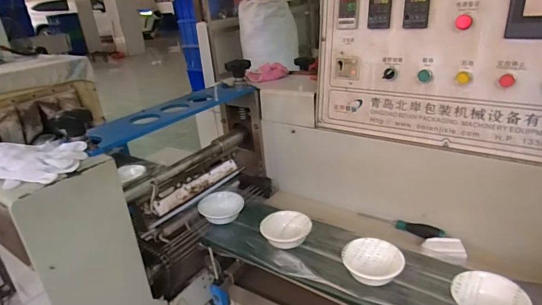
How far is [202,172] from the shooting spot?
0.993 meters

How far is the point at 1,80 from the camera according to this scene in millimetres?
1362

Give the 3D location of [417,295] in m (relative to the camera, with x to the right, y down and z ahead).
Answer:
(0.269, 0.262, 0.678)

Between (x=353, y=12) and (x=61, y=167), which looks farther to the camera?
(x=353, y=12)

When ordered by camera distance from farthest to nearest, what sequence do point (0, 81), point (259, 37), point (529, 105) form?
1. point (259, 37)
2. point (0, 81)
3. point (529, 105)

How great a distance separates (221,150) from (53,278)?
1.713 feet

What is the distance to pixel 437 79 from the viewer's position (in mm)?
778

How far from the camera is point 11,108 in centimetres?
139.1

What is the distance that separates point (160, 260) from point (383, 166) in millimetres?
569

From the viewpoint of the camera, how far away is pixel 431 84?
788 millimetres

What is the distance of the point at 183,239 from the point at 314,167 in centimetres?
40.2

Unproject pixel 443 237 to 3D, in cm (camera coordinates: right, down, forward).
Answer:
(39.2, 19.4, 83.9)

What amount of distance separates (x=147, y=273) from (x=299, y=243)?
0.342 metres

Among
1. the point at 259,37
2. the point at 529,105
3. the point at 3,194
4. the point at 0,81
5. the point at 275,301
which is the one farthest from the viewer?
the point at 259,37

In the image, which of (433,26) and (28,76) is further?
(28,76)

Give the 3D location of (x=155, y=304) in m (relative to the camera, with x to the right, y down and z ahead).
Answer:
(-0.262, 0.345, 0.836)

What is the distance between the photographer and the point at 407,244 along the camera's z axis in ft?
2.735

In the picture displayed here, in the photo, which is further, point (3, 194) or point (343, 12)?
point (343, 12)

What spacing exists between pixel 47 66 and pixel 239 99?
89.5cm

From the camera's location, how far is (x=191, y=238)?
0.883m

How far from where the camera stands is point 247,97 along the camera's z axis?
42.35 inches

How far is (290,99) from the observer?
3.286 ft

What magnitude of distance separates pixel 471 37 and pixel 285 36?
208.6 cm
